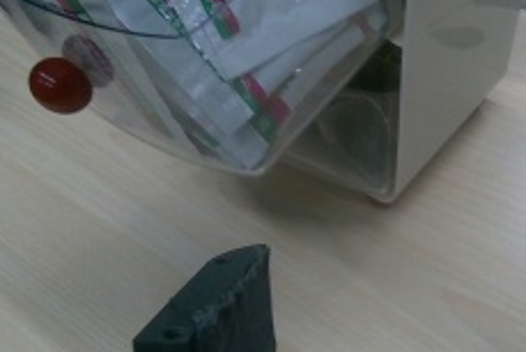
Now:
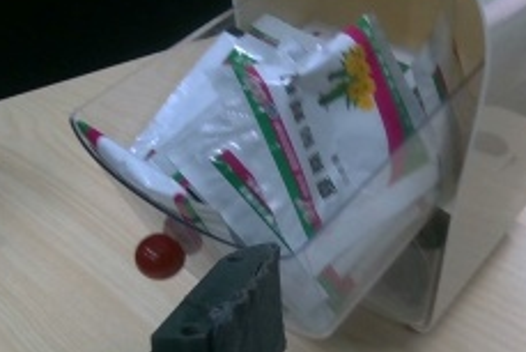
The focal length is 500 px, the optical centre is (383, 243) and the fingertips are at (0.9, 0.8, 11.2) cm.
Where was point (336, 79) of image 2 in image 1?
out of view
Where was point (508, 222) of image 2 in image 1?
[479, 99]
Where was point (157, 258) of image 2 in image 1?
[55, 85]
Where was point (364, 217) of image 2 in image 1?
[290, 24]
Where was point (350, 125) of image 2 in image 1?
out of view
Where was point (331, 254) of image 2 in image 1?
[252, 62]
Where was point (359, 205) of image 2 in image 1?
[283, 10]
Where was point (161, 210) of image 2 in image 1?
[39, 7]
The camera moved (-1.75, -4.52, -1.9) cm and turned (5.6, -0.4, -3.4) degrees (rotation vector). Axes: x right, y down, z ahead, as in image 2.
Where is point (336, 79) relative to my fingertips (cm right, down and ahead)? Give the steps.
In image 1: out of view, so can't triangulate
Depth by eye ≈ 17.1 cm
Right of the camera = (x − centre x) × depth ÷ focal length = (336 − 383) × 17.1 ÷ 500 = -1.6 cm
Down from the camera = (y − centre y) × depth ÷ focal length = (79 − 243) × 17.1 ÷ 500 = -5.6 cm
From the fingertips = (right, down, depth) − fingertips = (-1.6, -5.6, 17.1) − (0.9, 0.8, 11.2) = (-2.5, -6.4, 5.9) cm
Between the fingers? no
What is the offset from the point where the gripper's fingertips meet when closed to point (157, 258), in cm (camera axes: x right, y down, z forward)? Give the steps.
In image 1: (55, 85)
Lens distortion: small
Corrected for the turn = (55, 85) rotated by (-5.6, 0.4, 3.4) degrees = (77, 120)
Shift in y = 120 − 258 = -138 px
Pixels from centre = 120 − 243 = -123 px
Depth = (focal length × move down − pixels from centre × move ahead) ÷ shift = (500 × (-4.52) − (-123) × (-1.9)) ÷ (-138) = (-2260 − 233.7) ÷ (-138) = -2493.7 ÷ (-138) = 18.1 cm
Right of the camera = (x − centre x) × depth ÷ focal length = (157 − 383) × 18.1 ÷ 500 = -8.2 cm
Down from the camera = (y − centre y) × depth ÷ focal length = (258 − 243) × 18.1 ÷ 500 = 0.5 cm
From the fingertips = (right, down, depth) − fingertips = (-8.2, 0.5, 18.1) − (0.9, 0.8, 11.2) = (-9.1, -0.3, 6.9) cm
Between the fingers? no
